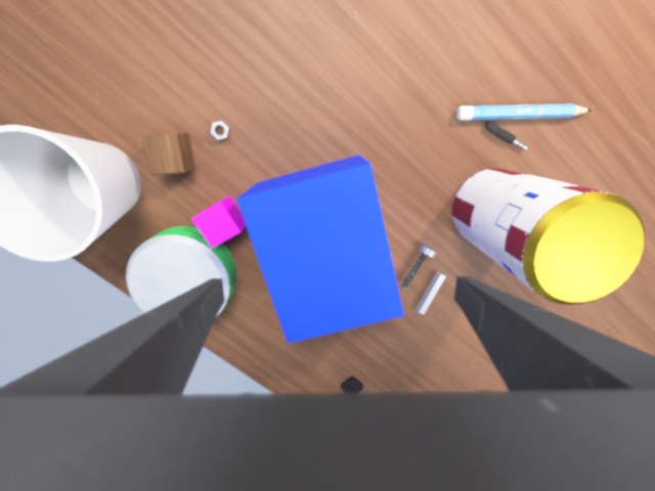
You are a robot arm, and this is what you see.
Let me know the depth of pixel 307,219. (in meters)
approx. 0.230m
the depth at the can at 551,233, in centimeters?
approx. 18.5cm
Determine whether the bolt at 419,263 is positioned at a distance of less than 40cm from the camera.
yes
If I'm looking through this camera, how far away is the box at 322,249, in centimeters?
approx. 23.7cm
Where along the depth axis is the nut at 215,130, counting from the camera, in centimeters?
approx. 27.8cm
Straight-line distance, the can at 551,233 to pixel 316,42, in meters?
approx. 0.209m
